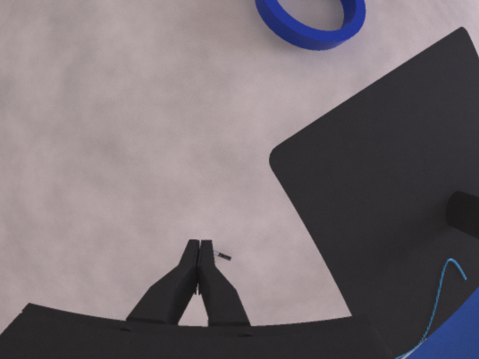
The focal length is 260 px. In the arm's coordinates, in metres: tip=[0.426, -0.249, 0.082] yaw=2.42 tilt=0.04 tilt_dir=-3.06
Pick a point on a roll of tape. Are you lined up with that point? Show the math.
Roll of tape: pixel (305, 33)
Going straight down, the gripper lands at: (203, 210)
Offset right in the image: about 0.077 m
Offset up in the image: about 0.145 m
Image right, in the arm's axes = (cos(yaw), sin(yaw)) = (cos(2.42), sin(2.42)) = (-0.751, 0.661)
Image up, in the arm's axes = (-sin(yaw), cos(yaw)) = (-0.661, -0.751)
Move = offset right * image right + offset up * image up = 0.077 * (-0.751, 0.661) + 0.145 * (-0.661, -0.751) = (-0.154, -0.058) m
Target = tip + move = (0.426, -0.249) + (-0.154, -0.058) = (0.272, -0.307) m
Distance to move = sqrt((-0.154)^2 + (-0.058)^2) = 0.165 m
Lined up (within 0.02 m)? 0.165 >= 0.02, so no
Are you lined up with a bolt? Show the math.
Bolt: pixel (222, 255)
Going straight down, the gripper lands at: (203, 210)
Offset right in the image: about 0.016 m
Offset up in the image: about -0.039 m
Image right, in the arm's axes = (cos(yaw), sin(yaw)) = (cos(2.42), sin(2.42)) = (-0.751, 0.661)
Image up, in the arm's axes = (-sin(yaw), cos(yaw)) = (-0.661, -0.751)
Move = offset right * image right + offset up * image up = 0.016 * (-0.751, 0.661) + (-0.039) * (-0.661, -0.751) = (0.014, 0.040) m
Target = tip + move = (0.426, -0.249) + (0.014, 0.040) = (0.440, -0.209) m
Distance to move = sqrt(0.014^2 + 0.040^2) = 0.042 m
Lined up (within 0.02 m)? 0.042 >= 0.02, so no
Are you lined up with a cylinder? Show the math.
Cylinder: pixel (474, 216)
Going straight down, the gripper lands at: (203, 210)
Offset right in the image: about 0.286 m
Offset up in the image: about 0.001 m
Image right, in the arm's axes = (cos(yaw), sin(yaw)) = (cos(2.42), sin(2.42)) = (-0.751, 0.661)
Image up, in the arm's axes = (-sin(yaw), cos(yaw)) = (-0.661, -0.751)
Move = offset right * image right + offset up * image up = 0.286 * (-0.751, 0.661) + 0.001 * (-0.661, -0.751) = (-0.215, 0.188) m
Target = tip + move = (0.426, -0.249) + (-0.215, 0.188) = (0.211, -0.061) m
Distance to move = sqrt((-0.215)^2 + 0.188^2) = 0.286 m
Lined up (within 0.02 m)? 0.286 >= 0.02, so no
